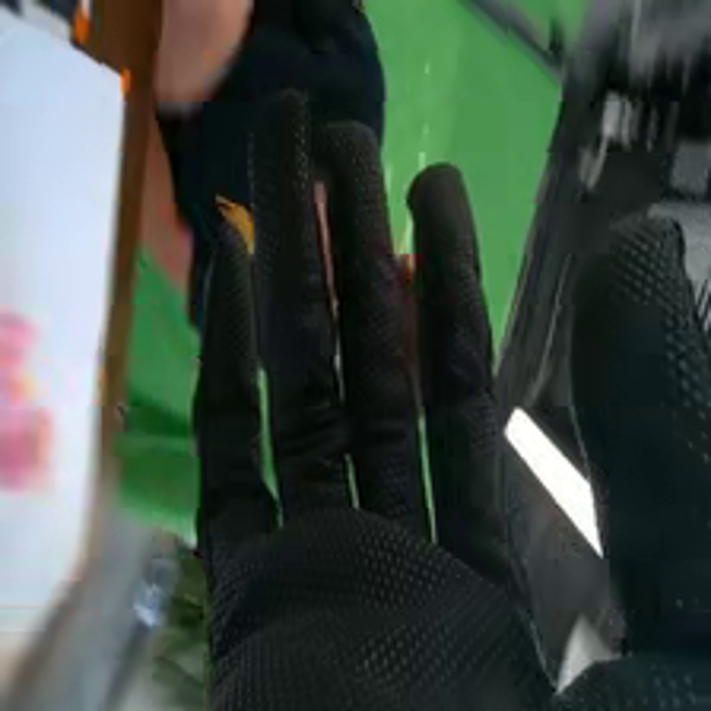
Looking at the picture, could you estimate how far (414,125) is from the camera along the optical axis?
1.357 meters

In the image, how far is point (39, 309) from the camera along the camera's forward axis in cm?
26.4

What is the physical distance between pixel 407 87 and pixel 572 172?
83.47 inches

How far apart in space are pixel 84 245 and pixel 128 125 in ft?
0.267

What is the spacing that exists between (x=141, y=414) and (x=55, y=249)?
111.3 cm

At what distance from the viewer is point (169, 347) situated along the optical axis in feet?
3.953

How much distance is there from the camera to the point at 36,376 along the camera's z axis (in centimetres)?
27.2

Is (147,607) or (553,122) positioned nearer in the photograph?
(553,122)

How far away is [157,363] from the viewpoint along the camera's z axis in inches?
47.43

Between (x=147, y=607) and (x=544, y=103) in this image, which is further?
(x=147, y=607)

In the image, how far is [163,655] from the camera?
2606 millimetres

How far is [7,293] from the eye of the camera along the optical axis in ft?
0.772

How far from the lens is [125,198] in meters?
0.351

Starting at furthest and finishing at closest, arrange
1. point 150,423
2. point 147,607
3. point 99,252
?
point 147,607 > point 150,423 > point 99,252

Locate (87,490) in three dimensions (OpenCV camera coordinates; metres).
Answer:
(-0.280, 0.080, 0.366)

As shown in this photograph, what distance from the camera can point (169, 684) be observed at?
250.6 cm

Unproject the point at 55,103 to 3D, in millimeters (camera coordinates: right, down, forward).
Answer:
(-211, -98, 247)

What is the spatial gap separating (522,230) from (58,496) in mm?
1519

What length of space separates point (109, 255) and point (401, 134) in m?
1.164

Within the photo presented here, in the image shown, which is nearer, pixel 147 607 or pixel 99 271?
pixel 99 271

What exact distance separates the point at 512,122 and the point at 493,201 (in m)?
0.189

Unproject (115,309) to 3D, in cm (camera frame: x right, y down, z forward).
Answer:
(-25.1, -2.5, 36.7)

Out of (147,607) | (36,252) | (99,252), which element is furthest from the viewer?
(147,607)
